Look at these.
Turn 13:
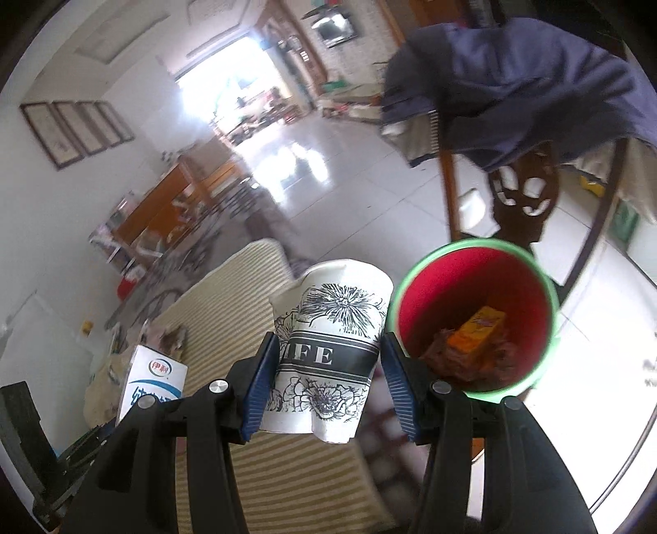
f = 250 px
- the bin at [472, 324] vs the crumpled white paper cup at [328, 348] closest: the crumpled white paper cup
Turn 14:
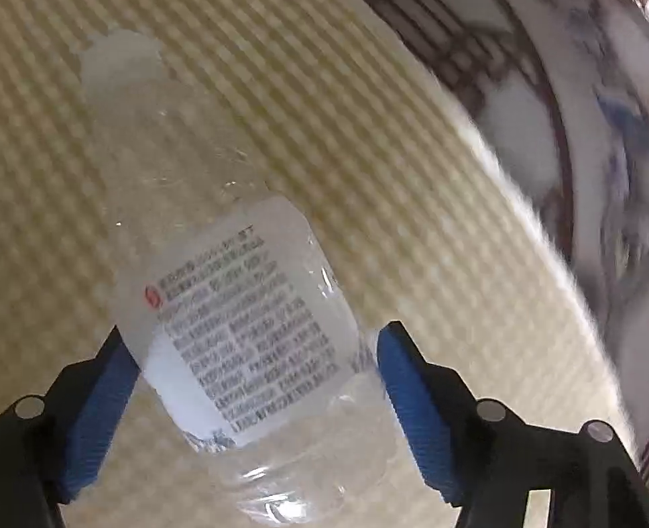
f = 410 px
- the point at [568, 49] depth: 213 mm
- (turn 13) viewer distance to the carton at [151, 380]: 158 mm
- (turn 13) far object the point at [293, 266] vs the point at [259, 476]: the point at [293, 266]
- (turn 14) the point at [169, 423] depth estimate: 130 mm
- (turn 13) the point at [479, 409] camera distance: 64 mm
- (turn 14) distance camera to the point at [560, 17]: 216 mm
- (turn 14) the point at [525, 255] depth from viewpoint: 177 mm
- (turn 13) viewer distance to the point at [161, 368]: 170 mm
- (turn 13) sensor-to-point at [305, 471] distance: 187 mm
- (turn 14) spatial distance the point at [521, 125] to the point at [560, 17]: 122 mm
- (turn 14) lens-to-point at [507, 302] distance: 172 mm
